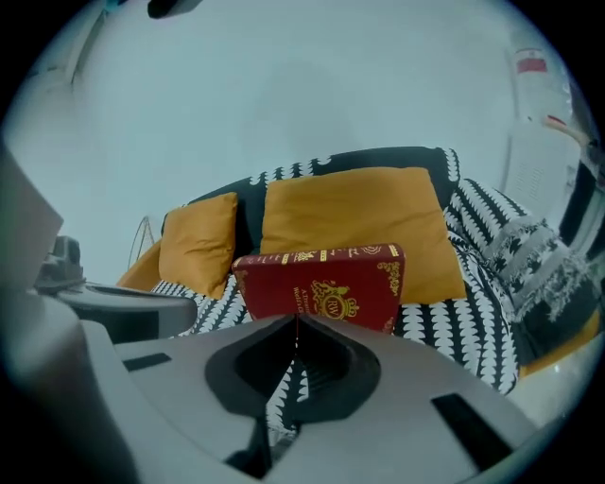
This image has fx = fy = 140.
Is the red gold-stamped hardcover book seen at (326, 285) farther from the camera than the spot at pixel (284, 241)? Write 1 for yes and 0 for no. 0
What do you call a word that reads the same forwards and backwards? A palindrome
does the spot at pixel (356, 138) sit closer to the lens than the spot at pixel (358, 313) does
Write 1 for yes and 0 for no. 0
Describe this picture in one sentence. A gripper points toward a dark red book with gold decoration, in front of mustard-yellow cushions on a black-and-white patterned sofa.
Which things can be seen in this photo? Gripper, book, cushions, sofa, fringed cloth, wall
